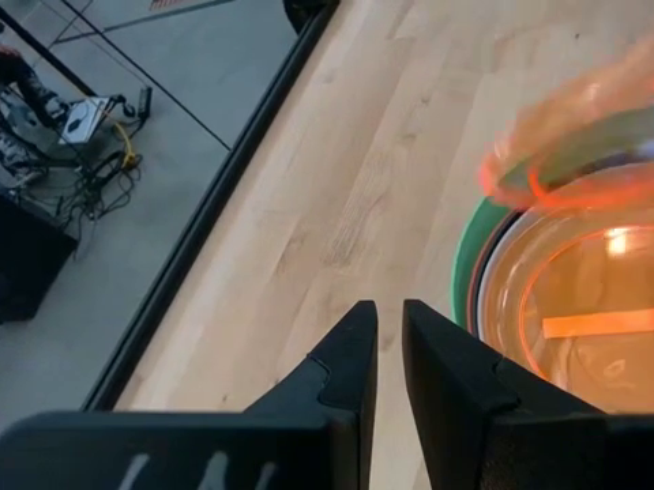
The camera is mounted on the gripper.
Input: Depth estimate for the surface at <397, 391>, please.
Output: 0.3 m
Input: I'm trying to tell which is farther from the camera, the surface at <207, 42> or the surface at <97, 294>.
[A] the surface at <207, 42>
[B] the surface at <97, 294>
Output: A
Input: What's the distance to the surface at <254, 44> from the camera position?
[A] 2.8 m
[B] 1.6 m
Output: A
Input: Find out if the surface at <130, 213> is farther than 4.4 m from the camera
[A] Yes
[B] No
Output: B
